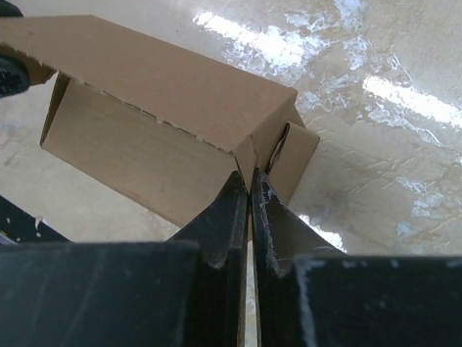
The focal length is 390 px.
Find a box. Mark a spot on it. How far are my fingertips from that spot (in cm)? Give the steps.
Where the fingertips would meet: at (249, 179), depth ~ 14.9 cm
Box: at (124, 75), depth ~ 13.2 cm
Forward = object depth - fingertip depth = 13.2 - 14.9 = -1.7 cm
Right of the fingertips ~ -4.3 cm
Down from the fingertips ~ -3.8 cm
Straight-line distance = sqrt(forward**2 + right**2 + down**2) = sqrt((-1.7)**2 + (-4.3)**2 + (-3.8)**2) = 6.0 cm
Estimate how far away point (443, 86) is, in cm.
22.7
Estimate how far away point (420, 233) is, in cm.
22.9
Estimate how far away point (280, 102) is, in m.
0.139
